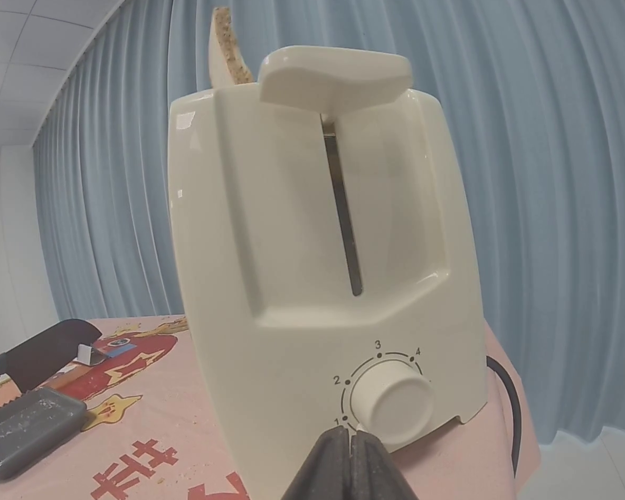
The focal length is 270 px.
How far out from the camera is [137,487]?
0.331 feet

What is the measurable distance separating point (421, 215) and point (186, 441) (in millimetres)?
184

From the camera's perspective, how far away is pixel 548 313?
0.646m

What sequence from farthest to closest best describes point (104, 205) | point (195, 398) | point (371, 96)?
point (104, 205)
point (195, 398)
point (371, 96)

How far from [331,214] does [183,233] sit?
50 millimetres

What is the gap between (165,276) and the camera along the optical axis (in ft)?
4.477

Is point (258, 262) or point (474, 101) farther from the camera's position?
point (474, 101)

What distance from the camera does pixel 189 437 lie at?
0.143 m

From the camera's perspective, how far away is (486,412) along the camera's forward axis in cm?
10.8

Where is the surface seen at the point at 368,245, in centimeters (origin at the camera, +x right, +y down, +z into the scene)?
(2.1, -0.2, 10.0)

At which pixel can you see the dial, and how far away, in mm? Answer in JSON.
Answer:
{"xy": [391, 395], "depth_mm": 81}

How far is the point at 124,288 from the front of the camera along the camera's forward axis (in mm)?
1647

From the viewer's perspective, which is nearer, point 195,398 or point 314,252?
point 314,252

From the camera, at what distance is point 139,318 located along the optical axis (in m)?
0.649

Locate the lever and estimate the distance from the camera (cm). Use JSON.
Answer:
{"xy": [333, 74], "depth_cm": 7.5}

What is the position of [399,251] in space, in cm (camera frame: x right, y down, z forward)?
(3.3, 0.0, 10.3)

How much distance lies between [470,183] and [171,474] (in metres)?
0.898

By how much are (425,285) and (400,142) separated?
5.9cm

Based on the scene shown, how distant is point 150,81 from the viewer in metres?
1.305
